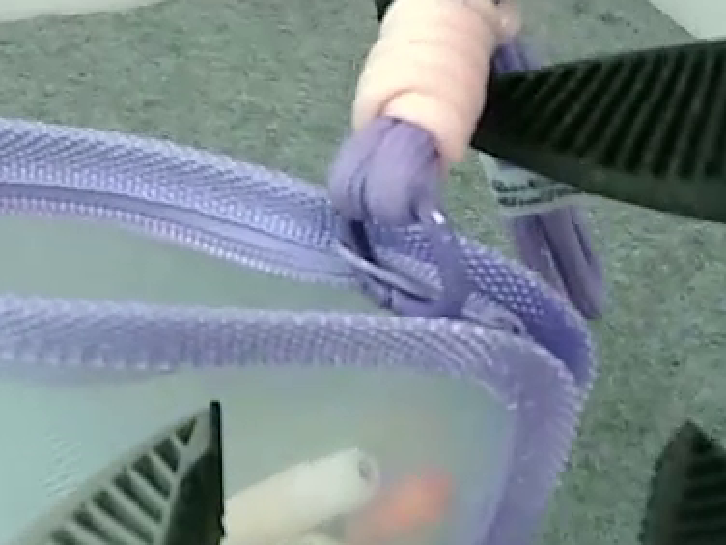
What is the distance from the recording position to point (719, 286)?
1.674 feet

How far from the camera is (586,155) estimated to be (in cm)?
12.1

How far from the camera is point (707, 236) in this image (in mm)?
542

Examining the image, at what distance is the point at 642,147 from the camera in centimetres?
11.8

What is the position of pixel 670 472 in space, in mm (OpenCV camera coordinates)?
(37, 24, 108)

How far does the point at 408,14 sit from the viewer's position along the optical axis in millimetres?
123

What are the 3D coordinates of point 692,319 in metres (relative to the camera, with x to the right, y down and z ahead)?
(0.175, 0.025, 0.483)

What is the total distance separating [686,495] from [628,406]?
0.34m

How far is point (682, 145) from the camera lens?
0.372 ft

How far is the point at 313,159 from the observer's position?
1.617 feet

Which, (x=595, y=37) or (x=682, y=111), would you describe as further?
(x=595, y=37)

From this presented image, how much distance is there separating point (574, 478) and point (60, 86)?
1.108ft

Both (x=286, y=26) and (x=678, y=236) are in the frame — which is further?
(x=286, y=26)

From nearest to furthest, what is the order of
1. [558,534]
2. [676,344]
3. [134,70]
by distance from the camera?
[558,534], [676,344], [134,70]

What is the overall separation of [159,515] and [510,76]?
7.8cm

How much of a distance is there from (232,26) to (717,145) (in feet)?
1.63

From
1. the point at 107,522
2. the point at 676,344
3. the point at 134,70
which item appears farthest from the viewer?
the point at 134,70

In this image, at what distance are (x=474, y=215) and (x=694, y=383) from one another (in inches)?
5.61

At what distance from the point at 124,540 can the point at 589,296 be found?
0.370 feet

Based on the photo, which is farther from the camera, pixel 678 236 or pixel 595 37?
pixel 595 37

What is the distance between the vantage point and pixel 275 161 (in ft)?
1.58

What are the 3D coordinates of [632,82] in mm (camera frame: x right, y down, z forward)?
(35, -25, 119)

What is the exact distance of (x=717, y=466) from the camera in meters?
0.11
